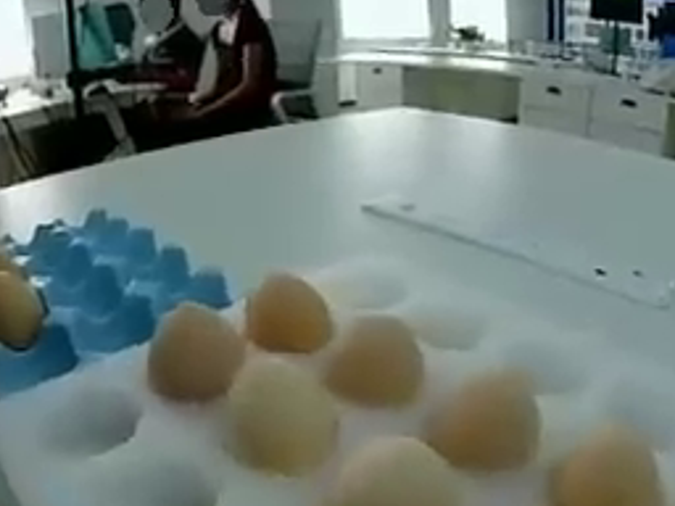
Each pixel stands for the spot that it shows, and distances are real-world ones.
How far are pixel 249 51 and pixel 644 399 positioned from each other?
2214 mm

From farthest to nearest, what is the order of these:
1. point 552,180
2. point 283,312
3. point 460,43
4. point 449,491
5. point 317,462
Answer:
point 460,43 > point 552,180 > point 283,312 > point 317,462 > point 449,491

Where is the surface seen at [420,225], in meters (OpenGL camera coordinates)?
(0.073, 0.025, -0.486)

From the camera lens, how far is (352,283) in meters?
0.30

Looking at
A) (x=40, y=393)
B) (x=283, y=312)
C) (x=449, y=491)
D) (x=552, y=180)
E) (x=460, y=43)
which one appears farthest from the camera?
(x=460, y=43)

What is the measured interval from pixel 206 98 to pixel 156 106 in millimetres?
234

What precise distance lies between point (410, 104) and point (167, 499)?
3.24m

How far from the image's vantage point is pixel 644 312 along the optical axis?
0.33 meters

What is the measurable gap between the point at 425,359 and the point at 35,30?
4.54m

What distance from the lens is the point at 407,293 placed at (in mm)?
290

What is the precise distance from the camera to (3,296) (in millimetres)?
249

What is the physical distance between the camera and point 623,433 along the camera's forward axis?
0.16 meters

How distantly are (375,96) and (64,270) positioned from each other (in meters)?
3.17

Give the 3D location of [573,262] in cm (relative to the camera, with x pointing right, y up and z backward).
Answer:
(18.5, -0.5, -40.9)

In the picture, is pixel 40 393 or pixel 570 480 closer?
pixel 570 480

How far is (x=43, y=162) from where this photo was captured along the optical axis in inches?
83.50

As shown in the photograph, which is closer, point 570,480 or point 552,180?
point 570,480

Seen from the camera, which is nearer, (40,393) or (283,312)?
(40,393)

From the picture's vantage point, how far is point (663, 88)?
2.18m

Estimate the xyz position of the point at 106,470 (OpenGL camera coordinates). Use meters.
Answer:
(-0.078, -0.074, -0.167)

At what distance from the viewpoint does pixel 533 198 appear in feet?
1.86

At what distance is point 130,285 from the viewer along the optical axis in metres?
0.29

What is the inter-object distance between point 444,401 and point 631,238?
369 millimetres
